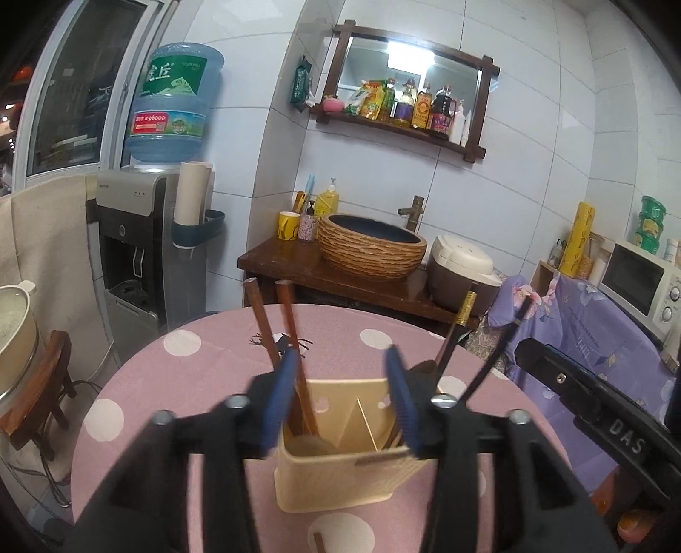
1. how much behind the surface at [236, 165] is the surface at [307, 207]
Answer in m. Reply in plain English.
Looks like 0.386 m.
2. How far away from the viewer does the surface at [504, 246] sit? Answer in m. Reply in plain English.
It's roughly 1.089 m from the lens.
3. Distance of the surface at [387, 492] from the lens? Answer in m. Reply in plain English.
0.219 m.
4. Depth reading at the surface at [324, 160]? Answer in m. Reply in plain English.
I'd estimate 1.066 m.
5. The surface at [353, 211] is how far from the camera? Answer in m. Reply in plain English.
Its depth is about 1.137 m.
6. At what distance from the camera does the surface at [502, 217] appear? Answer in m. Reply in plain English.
Around 1.038 m.
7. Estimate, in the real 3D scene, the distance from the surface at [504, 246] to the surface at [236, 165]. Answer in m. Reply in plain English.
Roughly 1.206 m in a straight line.
